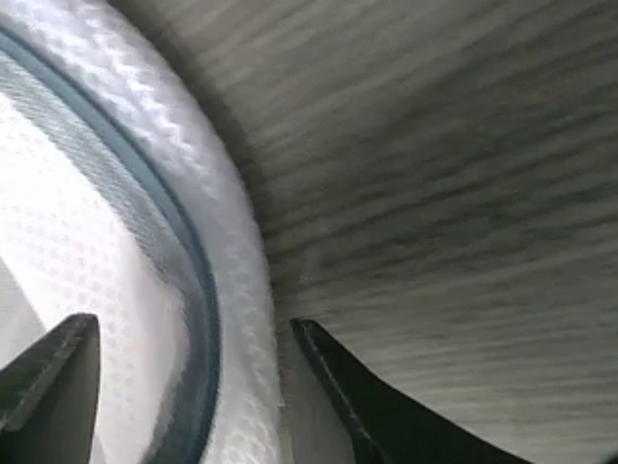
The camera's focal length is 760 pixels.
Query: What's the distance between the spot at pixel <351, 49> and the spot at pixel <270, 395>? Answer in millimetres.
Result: 72 mm.
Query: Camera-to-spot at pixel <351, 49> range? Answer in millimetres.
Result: 129 mm.
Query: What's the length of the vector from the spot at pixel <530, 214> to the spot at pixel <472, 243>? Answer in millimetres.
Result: 12 mm.
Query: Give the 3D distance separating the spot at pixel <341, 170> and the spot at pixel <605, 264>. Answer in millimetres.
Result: 47 mm.
